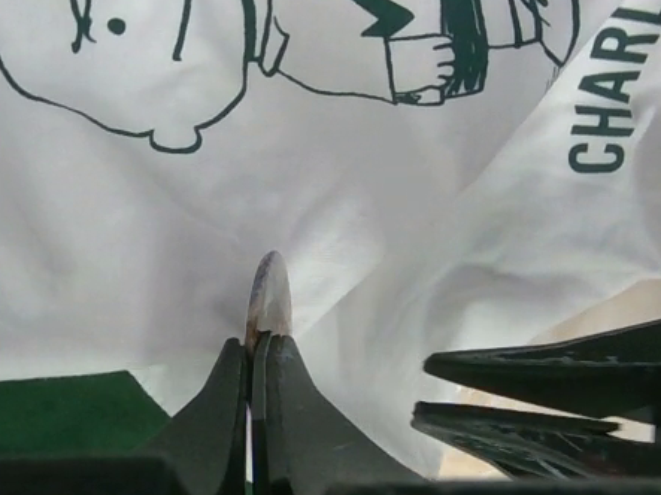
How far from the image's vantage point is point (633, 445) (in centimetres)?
17.0

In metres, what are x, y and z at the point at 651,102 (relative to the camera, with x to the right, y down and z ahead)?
(0.134, -0.061, 0.289)

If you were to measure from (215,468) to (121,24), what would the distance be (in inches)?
6.73

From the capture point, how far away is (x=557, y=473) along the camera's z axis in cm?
18.2

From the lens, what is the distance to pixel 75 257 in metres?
0.214

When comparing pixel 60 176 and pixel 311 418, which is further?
pixel 60 176

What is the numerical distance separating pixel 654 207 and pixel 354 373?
0.155m

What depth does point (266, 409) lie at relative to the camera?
100 mm

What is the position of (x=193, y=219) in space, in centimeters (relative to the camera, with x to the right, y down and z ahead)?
(-5.1, -1.0, 23.5)

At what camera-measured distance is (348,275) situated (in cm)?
25.9

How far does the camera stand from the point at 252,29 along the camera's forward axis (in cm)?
22.3

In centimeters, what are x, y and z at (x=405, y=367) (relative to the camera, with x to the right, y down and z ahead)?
(3.1, 5.1, 27.7)

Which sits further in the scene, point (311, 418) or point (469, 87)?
point (469, 87)

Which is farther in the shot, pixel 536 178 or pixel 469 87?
pixel 536 178

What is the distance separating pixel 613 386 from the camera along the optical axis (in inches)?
7.40

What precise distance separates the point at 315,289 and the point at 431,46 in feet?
0.341

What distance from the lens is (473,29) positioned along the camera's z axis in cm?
25.6

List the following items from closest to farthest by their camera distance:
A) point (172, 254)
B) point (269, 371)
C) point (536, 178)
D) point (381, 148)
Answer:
point (269, 371) → point (172, 254) → point (381, 148) → point (536, 178)

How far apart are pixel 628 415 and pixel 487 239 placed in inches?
4.29

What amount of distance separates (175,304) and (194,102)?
2.91 inches

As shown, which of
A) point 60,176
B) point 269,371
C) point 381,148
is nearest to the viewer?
point 269,371

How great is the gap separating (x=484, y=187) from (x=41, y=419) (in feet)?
0.655

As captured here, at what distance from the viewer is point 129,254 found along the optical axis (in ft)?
0.732
